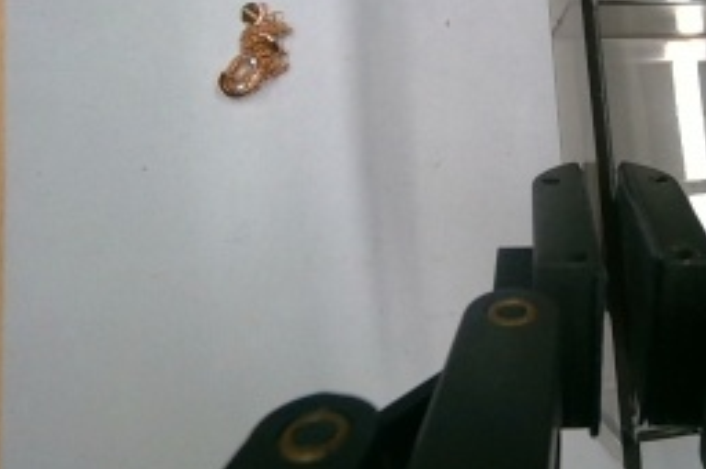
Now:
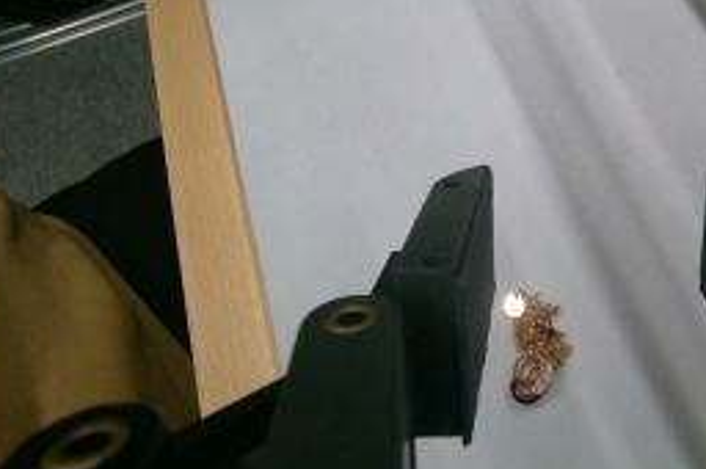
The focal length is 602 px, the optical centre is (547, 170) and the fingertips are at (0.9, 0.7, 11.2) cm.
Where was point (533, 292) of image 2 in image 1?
[273, 9]
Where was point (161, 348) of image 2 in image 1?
out of view
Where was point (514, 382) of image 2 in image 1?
[225, 75]
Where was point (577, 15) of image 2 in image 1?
out of view
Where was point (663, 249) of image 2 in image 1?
[406, 17]
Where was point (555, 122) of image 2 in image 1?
out of view
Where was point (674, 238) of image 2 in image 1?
[420, 12]
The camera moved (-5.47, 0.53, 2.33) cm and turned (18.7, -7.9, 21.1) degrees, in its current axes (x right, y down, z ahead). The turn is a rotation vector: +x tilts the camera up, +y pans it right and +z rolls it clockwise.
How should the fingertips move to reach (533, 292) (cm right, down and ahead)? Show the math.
Same point in image 1: (273, 9)
Lens distortion: small
Corrected for the turn = (273, 9) rotated by (-18.7, 7.9, -21.1) degrees = (367, 296)
Parallax in x = 367 - 533 = -166 px
Pixels from centre = 367 - 547 = -180 px
Depth = (focal length × move right - pixels from centre × move ahead) / parallax = (602 × (-5.47) - (-180) × 2.33) / (-166) = (-3292.94 - (-419.4)) / (-166) = -2873.54 / (-166) = 17.3 cm
Right of the camera = (x - centre x) × depth / focal length = (533 - 547) × 17.3 / 602 = -0.4 cm
Down from the camera = (y - centre y) × depth / focal length = (292 - 170) × 17.3 / 602 = 3.5 cm
Offset = (right, down, depth) - fingertips = (-0.4, 3.5, 17.3) - (0.9, 0.7, 11.2) = (-1.3, 2.8, 6.1) cm
Between the fingers? no
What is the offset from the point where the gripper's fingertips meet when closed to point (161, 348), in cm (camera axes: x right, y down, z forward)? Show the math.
Same point in image 1: out of view, so can't triangulate
Depth by eye ≈ 24.6 cm
Right of the camera ≈ -16.0 cm
Down from the camera ≈ 7.4 cm
Offset = (right, down, depth) - fingertips = (-16.0, 7.4, 24.6) - (0.9, 0.7, 11.2) = (-16.9, 6.7, 13.4) cm
Between the fingers? no
